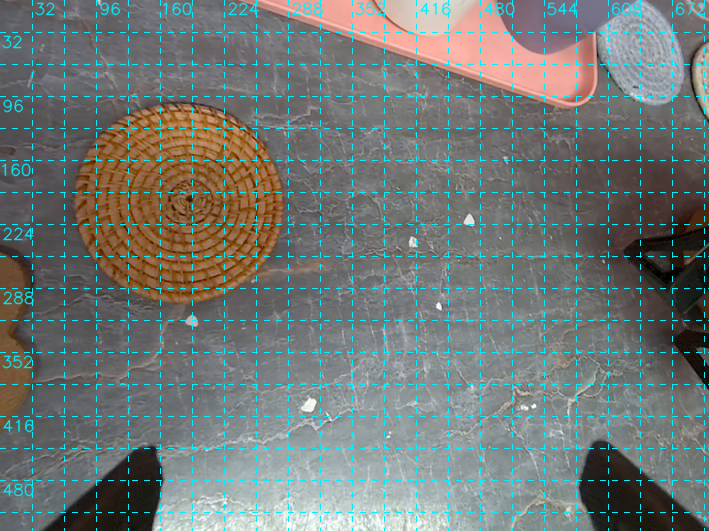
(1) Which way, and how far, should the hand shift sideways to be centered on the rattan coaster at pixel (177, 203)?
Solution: 10.6 cm left
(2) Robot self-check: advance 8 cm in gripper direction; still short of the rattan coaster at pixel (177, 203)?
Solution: yes
